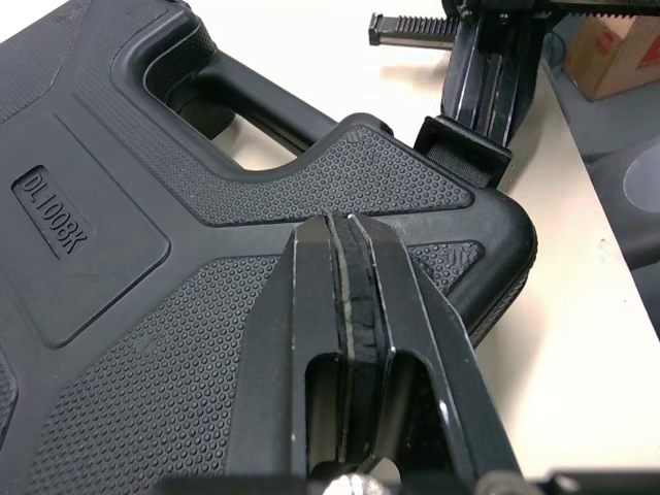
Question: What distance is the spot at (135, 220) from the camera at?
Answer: 0.126 m.

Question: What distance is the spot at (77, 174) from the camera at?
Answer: 0.141 m.

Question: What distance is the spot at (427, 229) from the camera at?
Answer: 0.107 m.

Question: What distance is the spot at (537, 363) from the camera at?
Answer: 0.141 m.

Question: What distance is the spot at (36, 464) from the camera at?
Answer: 0.095 m.

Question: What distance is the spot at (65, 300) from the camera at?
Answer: 0.117 m.

